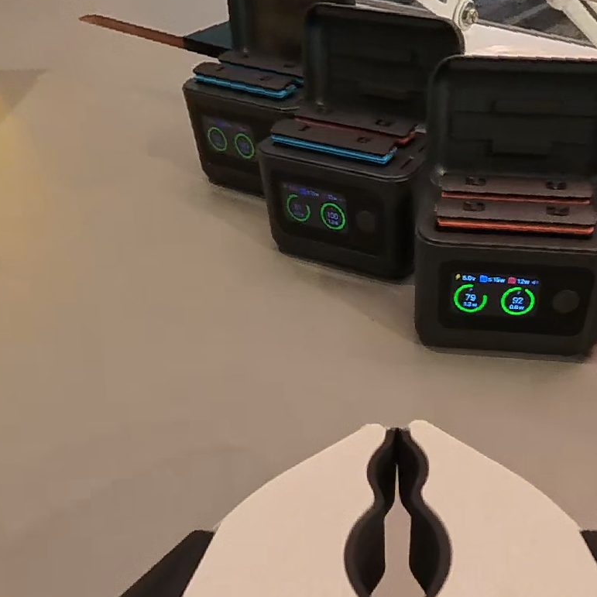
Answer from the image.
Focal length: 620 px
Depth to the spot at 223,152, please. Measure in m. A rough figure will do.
I'd estimate 0.38m.

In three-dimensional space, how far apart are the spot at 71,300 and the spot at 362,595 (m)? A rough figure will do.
I get 0.25m.

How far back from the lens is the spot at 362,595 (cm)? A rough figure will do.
It's 9cm away.

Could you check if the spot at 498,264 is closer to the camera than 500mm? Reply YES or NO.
YES

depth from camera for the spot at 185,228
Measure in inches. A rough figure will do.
The camera is 14in from the spot at 185,228.

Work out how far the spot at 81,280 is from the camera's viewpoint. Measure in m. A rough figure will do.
The camera is 0.33m from the spot at 81,280.

